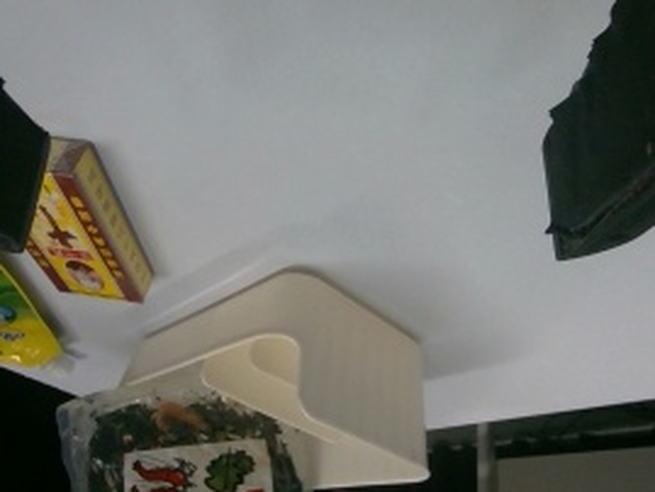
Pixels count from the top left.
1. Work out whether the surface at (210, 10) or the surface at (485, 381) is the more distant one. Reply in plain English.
Farther: the surface at (485, 381)
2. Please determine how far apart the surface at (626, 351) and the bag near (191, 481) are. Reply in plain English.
314 millimetres or so.
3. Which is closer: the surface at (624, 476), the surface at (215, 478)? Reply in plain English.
The nearer one is the surface at (215, 478).
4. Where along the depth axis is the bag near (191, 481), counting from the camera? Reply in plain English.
Looks like 375 millimetres.
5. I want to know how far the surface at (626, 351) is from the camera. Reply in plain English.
Estimated at 343 millimetres.
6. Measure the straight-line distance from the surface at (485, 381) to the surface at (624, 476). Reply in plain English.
About 1414 millimetres apart.
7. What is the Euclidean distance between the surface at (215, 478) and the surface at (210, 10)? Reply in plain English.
Roughly 311 millimetres.
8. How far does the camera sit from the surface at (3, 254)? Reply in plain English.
Its depth is about 375 millimetres.
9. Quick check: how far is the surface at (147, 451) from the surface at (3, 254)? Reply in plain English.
173 millimetres or so.
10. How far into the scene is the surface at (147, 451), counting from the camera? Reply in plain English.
The camera is 385 millimetres from the surface at (147, 451).
